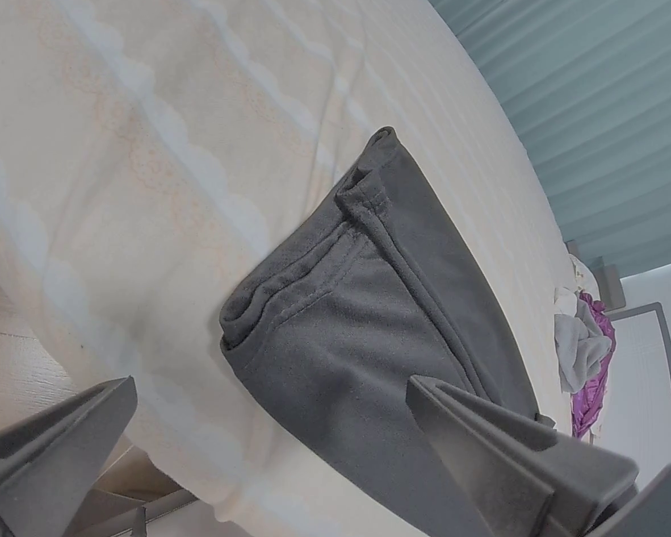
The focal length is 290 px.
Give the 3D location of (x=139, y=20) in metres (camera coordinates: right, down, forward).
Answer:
(-0.097, -0.131, 0.100)

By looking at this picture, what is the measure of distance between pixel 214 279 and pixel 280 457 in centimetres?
8.2

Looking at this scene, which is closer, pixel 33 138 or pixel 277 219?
pixel 33 138

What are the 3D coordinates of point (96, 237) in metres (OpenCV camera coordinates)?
(-0.083, -0.010, 0.081)

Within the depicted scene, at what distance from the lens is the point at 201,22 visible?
0.127 metres

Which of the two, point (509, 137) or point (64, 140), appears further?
point (509, 137)

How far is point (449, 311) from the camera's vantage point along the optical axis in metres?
0.208

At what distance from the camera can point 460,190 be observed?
329mm

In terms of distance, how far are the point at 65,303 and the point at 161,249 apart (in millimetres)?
41

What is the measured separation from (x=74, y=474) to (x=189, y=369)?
0.054 m

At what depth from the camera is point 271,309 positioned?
4.57 inches

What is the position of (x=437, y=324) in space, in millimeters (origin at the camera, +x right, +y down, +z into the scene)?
(67, 37, 193)

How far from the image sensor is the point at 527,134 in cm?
134.4

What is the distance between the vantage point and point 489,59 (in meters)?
1.188

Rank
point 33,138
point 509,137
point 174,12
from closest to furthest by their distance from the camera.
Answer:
point 33,138, point 174,12, point 509,137

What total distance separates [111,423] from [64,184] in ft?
0.277

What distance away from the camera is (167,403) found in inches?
3.62

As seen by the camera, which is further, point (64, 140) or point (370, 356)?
point (370, 356)

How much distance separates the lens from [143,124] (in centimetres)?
9.8

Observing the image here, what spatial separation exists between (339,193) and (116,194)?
11.3cm

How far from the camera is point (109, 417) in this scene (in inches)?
2.57

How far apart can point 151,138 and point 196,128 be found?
0.023 meters

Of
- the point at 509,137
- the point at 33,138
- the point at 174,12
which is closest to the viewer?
the point at 33,138
